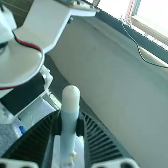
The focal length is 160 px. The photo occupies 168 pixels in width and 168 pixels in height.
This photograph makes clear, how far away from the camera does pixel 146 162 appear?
45.0 cm

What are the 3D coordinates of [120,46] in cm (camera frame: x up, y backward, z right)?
(11.7, -49.3, 11.2)

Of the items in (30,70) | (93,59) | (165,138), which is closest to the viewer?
(30,70)

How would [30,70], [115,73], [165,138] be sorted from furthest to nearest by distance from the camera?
[115,73] > [165,138] > [30,70]

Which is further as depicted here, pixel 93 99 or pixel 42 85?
pixel 93 99

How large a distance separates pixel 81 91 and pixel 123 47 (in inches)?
9.23

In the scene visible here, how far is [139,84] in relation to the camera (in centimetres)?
45.9

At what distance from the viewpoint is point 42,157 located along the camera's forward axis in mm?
78

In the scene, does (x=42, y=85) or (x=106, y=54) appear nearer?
(x=42, y=85)

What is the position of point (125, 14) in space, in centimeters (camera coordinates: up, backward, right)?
(41.1, -95.2, 24.8)

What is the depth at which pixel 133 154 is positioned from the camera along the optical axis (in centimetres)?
47.4

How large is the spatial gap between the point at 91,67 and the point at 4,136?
359 mm

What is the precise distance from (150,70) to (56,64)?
0.41m

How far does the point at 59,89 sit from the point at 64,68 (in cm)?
12.7

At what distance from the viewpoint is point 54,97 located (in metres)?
0.52

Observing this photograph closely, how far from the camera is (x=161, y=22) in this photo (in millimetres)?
800

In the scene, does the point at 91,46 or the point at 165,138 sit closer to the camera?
the point at 165,138

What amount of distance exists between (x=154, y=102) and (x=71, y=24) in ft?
1.40

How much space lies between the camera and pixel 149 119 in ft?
1.45

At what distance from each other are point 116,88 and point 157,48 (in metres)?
0.17

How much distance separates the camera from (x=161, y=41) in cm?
81.8

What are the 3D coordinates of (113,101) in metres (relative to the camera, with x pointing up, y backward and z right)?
(-0.057, -0.518, 0.095)

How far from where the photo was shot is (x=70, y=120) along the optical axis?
0.11m
